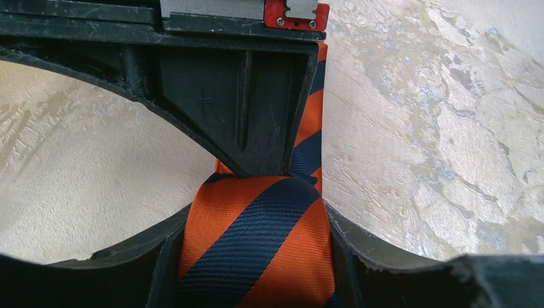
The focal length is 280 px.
**Question:** Is it the surface at x=278, y=85 or the surface at x=308, y=141 that's farther from the camera?
**Answer:** The surface at x=308, y=141 is further.

**Question:** Work out how far the surface at x=426, y=51 is from the camera's viewpoint. Round it.
**Answer:** That's 23 centimeters.

**Question:** So how far away from us is the surface at x=296, y=271 in this picture? Round it.
**Answer:** 9 centimeters from the camera.

**Question:** i need the depth for the surface at x=58, y=140
Round it.
**Answer:** Around 17 centimeters.

